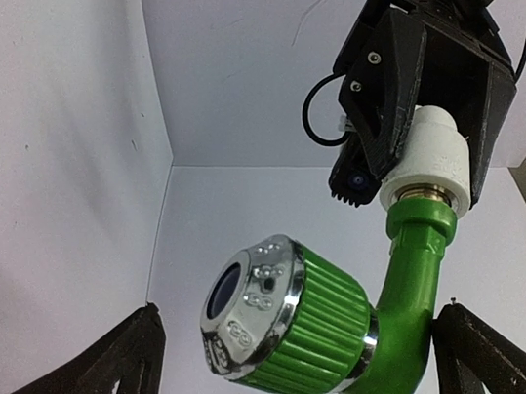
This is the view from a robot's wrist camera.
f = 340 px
Suppose something hits the tap at (315,326) on the side opposite the fitting at (432,165). Does the tap at (315,326) move left or right in the image? right
Sweeping your gaze down the frame from its upper edge, which would you notice first, the fitting at (432,165) or the tap at (315,326)? the fitting
